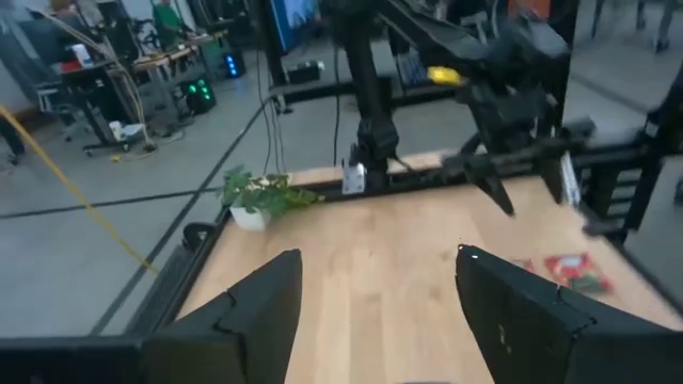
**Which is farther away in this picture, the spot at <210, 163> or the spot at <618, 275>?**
Given the spot at <210, 163> and the spot at <618, 275>, the farther one from the lens is the spot at <210, 163>.

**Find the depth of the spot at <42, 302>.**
The spot at <42, 302> lies at roughly 2015mm from the camera.

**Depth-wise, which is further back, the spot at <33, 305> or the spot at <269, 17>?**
Ranking the spot at <33, 305> and the spot at <269, 17> by depth, the farther comes out as the spot at <33, 305>.

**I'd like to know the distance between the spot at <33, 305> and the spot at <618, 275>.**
distance from the spot at <33, 305> to the spot at <618, 275> is roughly 2741mm

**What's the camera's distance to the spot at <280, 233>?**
In camera coordinates, the spot at <280, 233> has a depth of 735mm.

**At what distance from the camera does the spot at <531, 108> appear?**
The image puts the spot at <531, 108> at a depth of 384mm.

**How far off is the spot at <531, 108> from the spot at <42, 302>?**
Taking depth into account, the spot at <42, 302> and the spot at <531, 108> are 2674mm apart.

